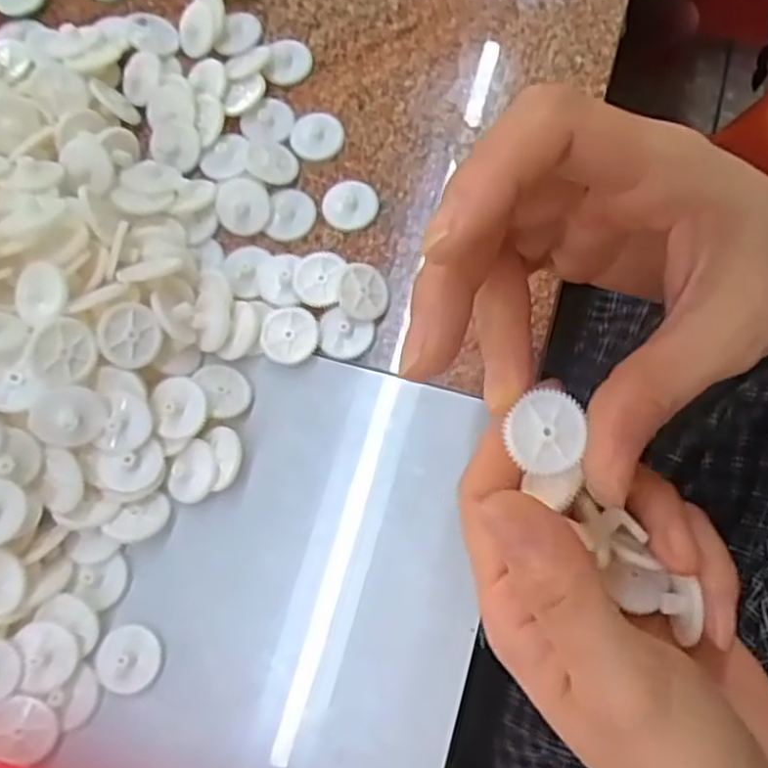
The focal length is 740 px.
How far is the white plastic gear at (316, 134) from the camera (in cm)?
30.8
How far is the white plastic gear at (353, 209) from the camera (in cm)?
29.9
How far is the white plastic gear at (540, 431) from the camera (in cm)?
18.9
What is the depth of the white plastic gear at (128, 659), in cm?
24.5
